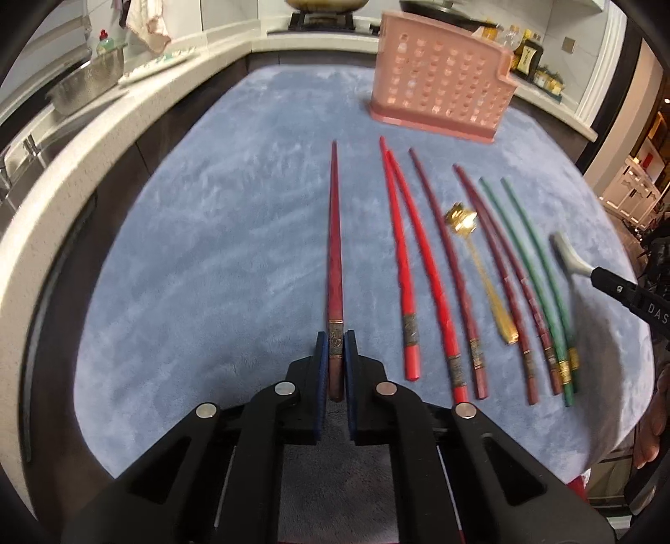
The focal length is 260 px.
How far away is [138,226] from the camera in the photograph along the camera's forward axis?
0.179 metres

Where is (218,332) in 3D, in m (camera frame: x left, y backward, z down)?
(0.071, -0.142, 0.037)

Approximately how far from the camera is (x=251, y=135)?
0.249m

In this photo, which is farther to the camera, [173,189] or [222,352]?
[173,189]

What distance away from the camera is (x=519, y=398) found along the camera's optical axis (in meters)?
0.126

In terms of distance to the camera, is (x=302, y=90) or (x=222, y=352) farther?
(x=302, y=90)

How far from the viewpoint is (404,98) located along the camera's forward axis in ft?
0.810

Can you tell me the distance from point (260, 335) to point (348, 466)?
0.297 ft

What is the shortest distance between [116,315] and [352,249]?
0.186 m

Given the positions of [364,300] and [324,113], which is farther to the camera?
[324,113]

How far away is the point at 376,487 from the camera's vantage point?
0.102 metres

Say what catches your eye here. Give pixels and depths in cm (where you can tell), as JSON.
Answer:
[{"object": "blue mat", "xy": [218, 234], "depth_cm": 17.8}, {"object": "pink perforated utensil holder", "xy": [441, 98], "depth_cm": 23.8}, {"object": "metal bowl", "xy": [84, 84]}, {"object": "gold spoon", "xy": [481, 268], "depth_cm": 17.6}, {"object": "dark red chopstick", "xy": [333, 242], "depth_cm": 17.8}]

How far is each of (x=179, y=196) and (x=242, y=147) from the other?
0.085 metres

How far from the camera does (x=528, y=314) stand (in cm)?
15.8

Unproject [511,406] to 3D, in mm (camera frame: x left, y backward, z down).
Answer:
(-116, -123, 89)

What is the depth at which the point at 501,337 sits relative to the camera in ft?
0.486

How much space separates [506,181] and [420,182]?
0.128m

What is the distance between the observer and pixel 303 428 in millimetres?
60
